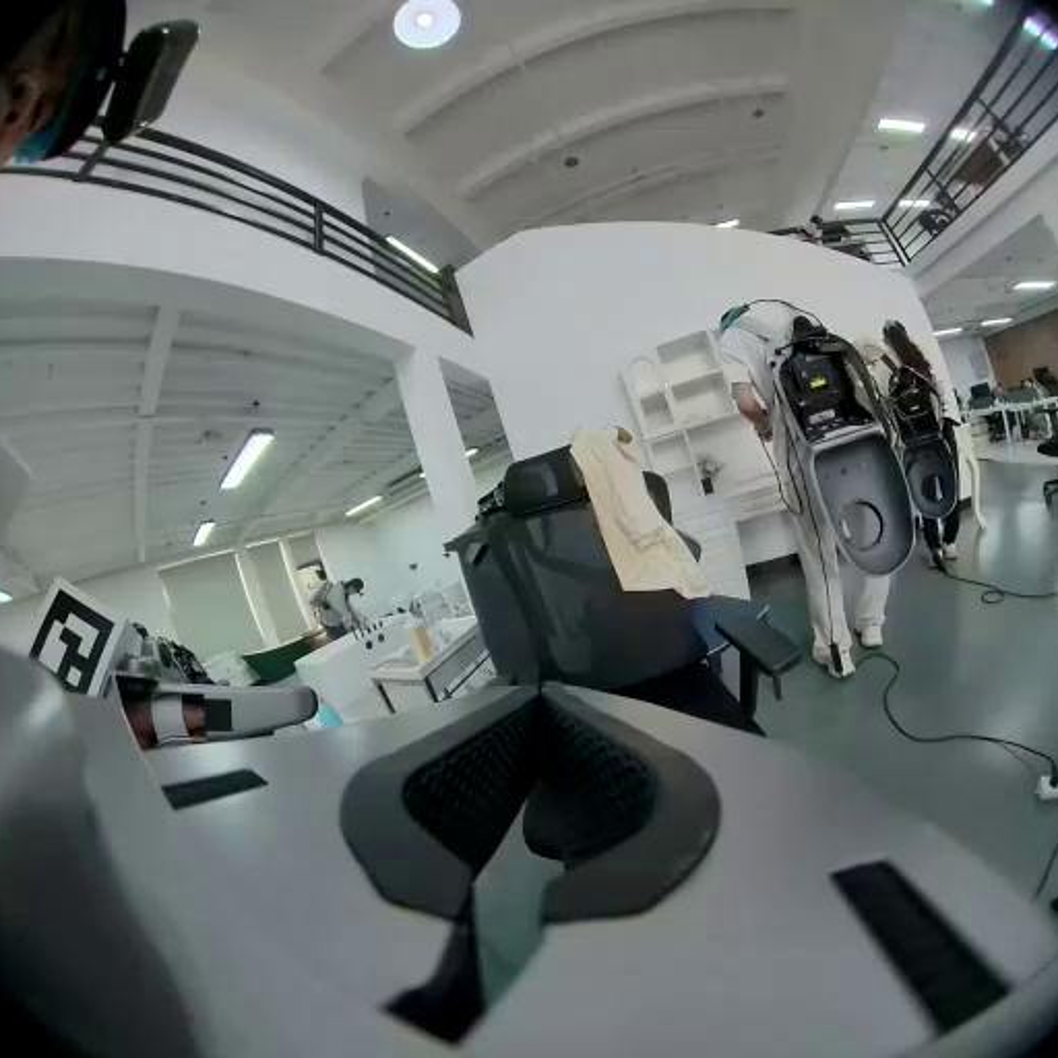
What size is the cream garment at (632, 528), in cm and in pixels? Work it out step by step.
Physical size ~ 46.7 cm
Endpoints: (579, 433), (666, 588)
Size in the image = sqrt((666 - 579)**2 + (588 - 433)**2) = 178 px
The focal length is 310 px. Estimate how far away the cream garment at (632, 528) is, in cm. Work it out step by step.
Depth = focal length * physical size / size in the image = 310 * 46.7 / 178 = 81.3 cm
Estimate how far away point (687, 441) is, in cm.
205.3
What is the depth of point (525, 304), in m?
2.464
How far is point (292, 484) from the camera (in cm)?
338.7
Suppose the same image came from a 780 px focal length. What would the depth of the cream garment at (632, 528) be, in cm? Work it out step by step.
Depth = focal length * physical size / size in the image = 780 * 46.7 / 178 = 204.6 cm
